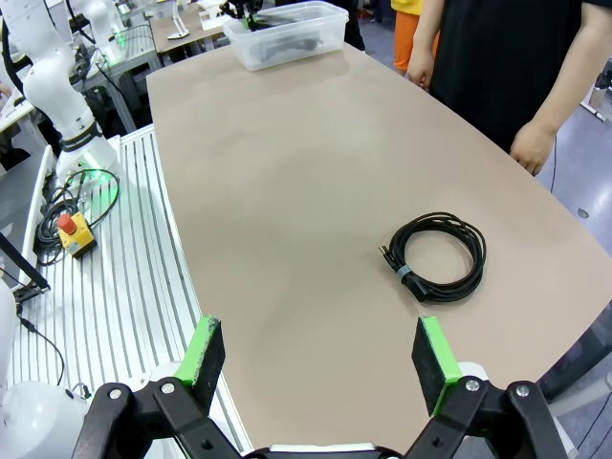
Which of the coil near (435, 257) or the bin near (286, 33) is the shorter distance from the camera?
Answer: coil
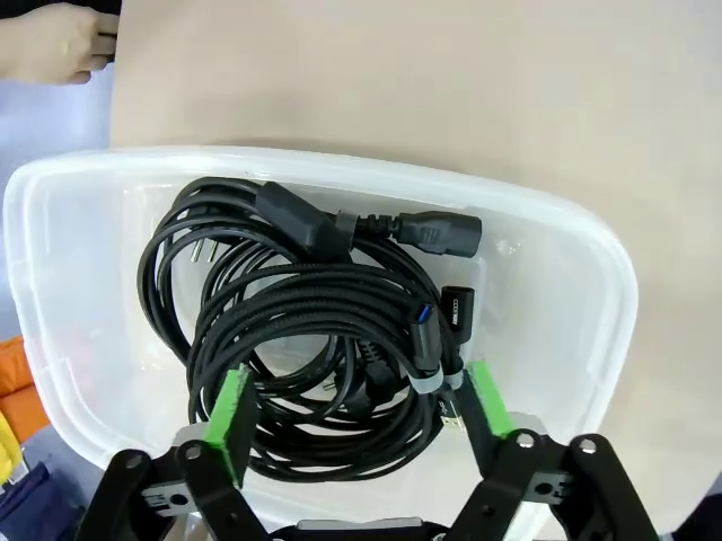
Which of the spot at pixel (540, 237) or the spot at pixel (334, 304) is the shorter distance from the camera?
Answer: spot at pixel (334, 304)
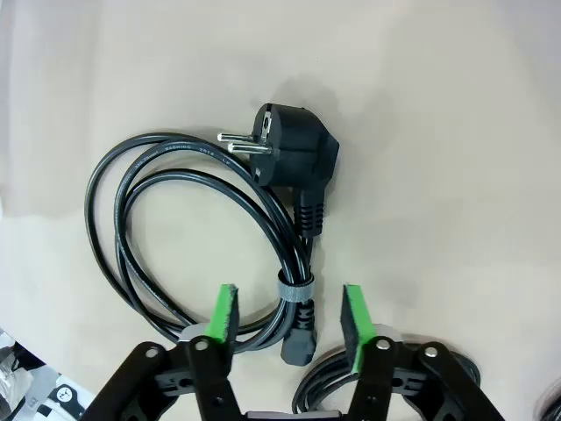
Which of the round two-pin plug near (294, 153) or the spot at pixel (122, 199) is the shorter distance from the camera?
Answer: round two-pin plug near (294, 153)
